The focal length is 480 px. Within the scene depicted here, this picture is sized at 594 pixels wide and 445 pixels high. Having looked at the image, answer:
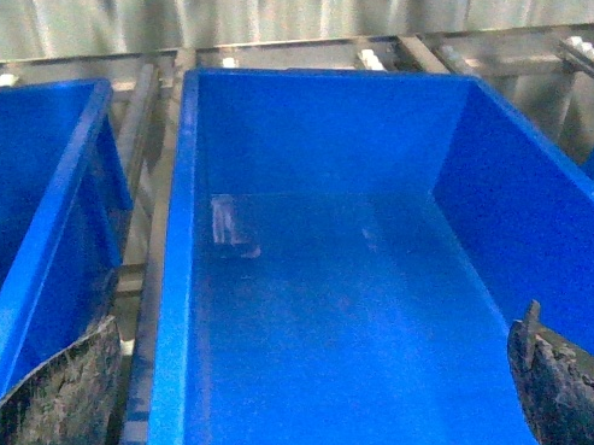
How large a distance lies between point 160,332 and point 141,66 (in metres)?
0.818

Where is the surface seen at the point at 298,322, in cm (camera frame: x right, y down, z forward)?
(0.1, 10.4, 50.0)

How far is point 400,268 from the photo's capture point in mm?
573

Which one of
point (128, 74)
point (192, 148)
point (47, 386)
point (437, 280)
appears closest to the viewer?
point (47, 386)

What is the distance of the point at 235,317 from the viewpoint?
501 mm

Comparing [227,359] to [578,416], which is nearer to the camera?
[578,416]

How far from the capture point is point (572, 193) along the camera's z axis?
1.401 ft

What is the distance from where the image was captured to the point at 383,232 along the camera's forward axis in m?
0.623

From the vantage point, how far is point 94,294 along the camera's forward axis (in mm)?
475

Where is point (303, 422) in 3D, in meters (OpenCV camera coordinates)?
(0.005, 0.172, 0.410)

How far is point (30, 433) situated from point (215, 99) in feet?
1.764

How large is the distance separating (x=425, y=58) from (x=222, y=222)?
23.45 inches

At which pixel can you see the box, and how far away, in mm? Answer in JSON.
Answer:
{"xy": [175, 298], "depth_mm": 281}

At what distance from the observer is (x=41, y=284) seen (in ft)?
1.013

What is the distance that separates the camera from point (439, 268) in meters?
0.578

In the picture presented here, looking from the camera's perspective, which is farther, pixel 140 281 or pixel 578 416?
pixel 140 281

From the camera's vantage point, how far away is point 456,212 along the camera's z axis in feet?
2.052

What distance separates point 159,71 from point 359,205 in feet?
1.776
